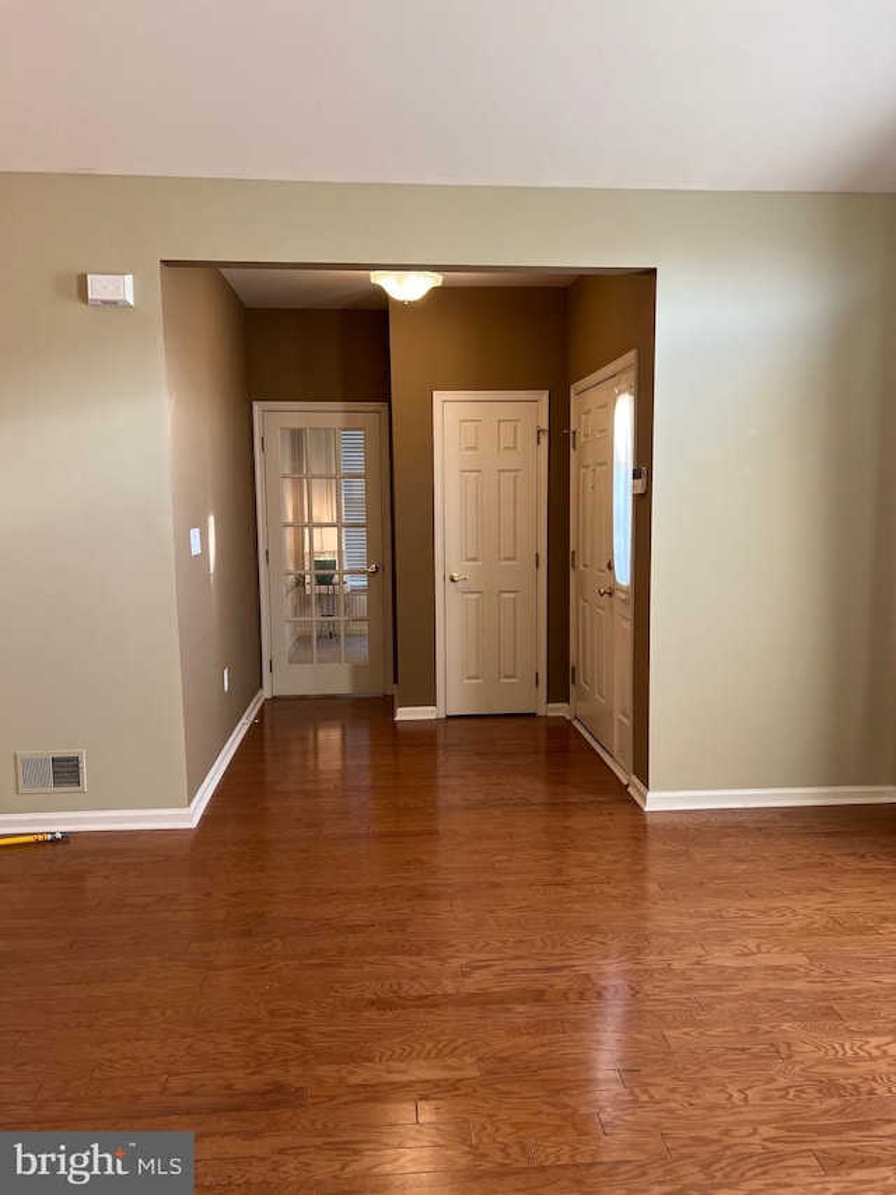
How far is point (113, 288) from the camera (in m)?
3.07
